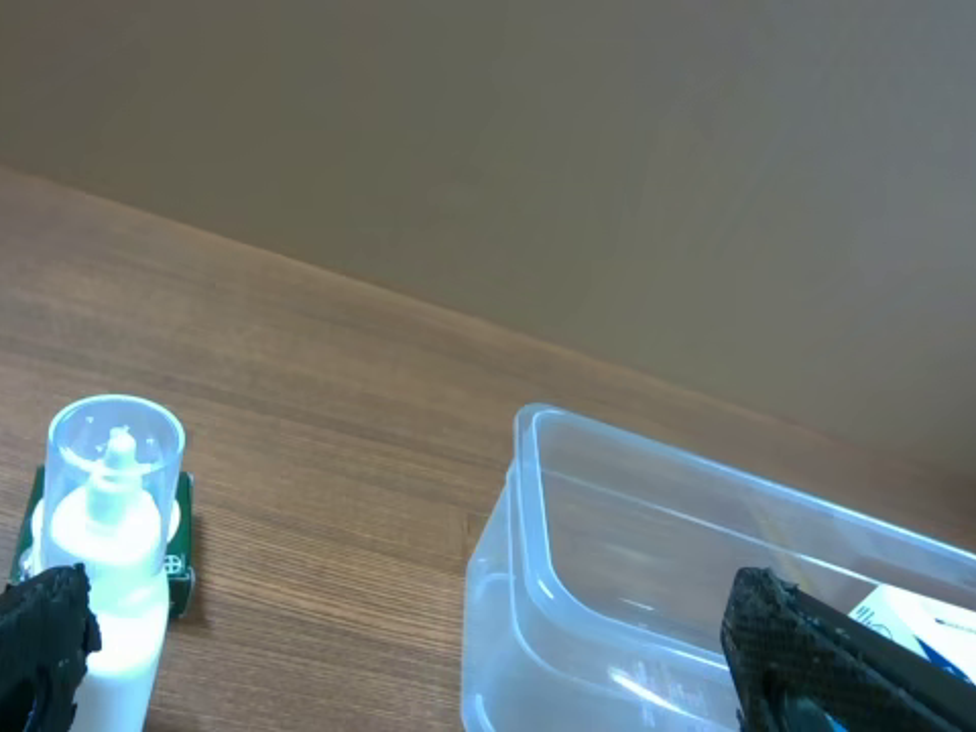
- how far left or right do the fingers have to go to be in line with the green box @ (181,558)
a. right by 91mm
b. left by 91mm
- b
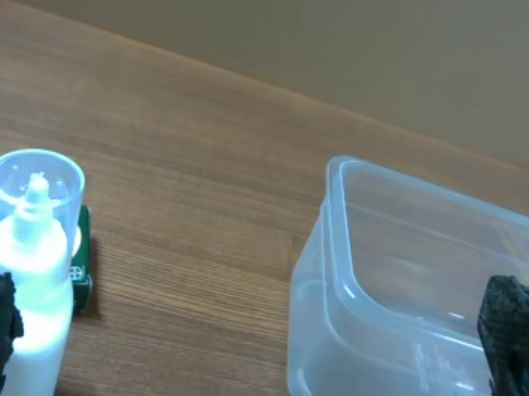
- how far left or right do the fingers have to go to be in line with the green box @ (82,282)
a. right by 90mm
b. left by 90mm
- b
